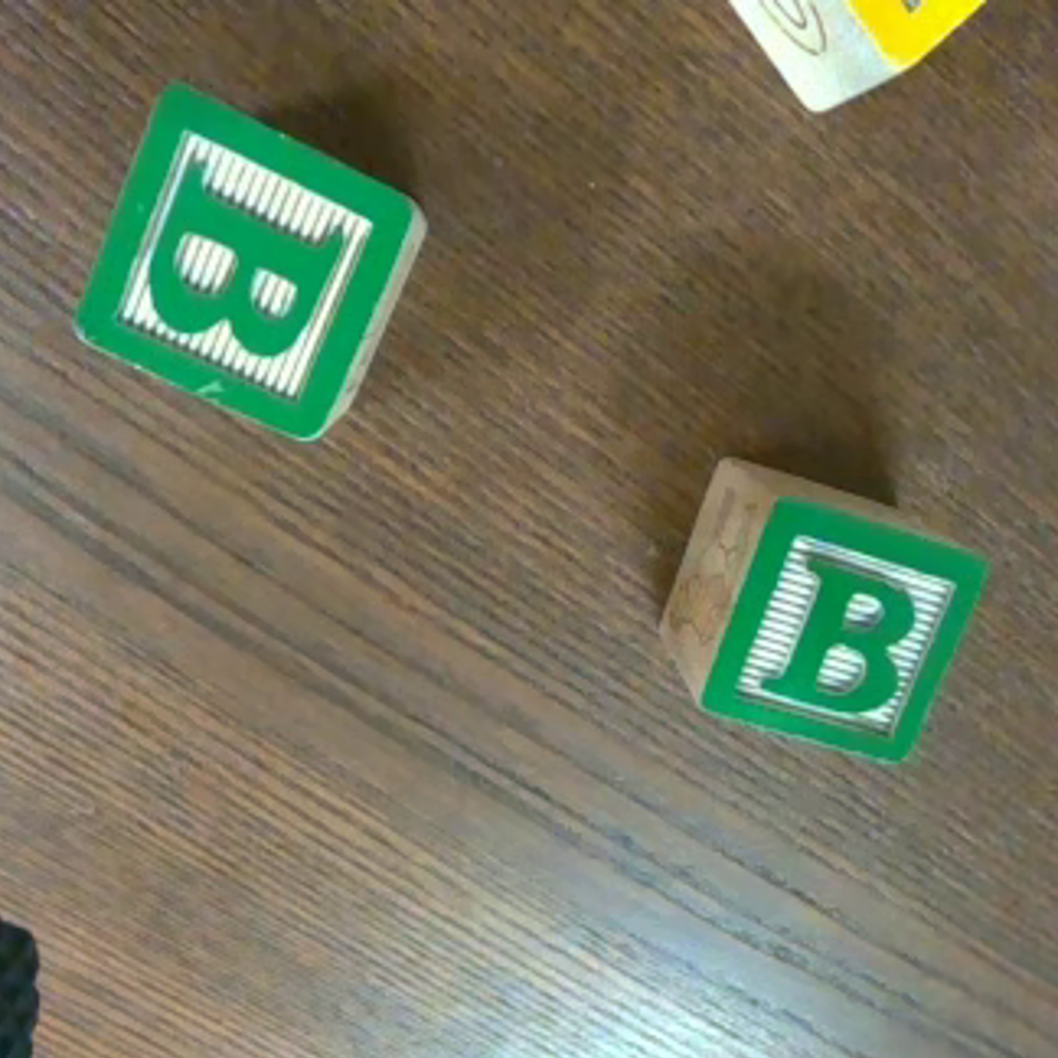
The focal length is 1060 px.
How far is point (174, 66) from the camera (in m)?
0.139
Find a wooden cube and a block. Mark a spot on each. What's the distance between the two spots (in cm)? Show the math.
Wooden cube: at (840, 47), depth ≈ 12.6 cm
Block: at (262, 243), depth ≈ 11.8 cm
Difference across the image ≈ 7.2 cm
Depth difference = 12.6 − 11.8 = 0.8 cm
Straight-line distance = √(difference across the image² + depth difference²) = √(7.2² + 0.8²) = 7.2 cm
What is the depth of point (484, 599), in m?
0.162
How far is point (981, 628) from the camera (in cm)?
16.9
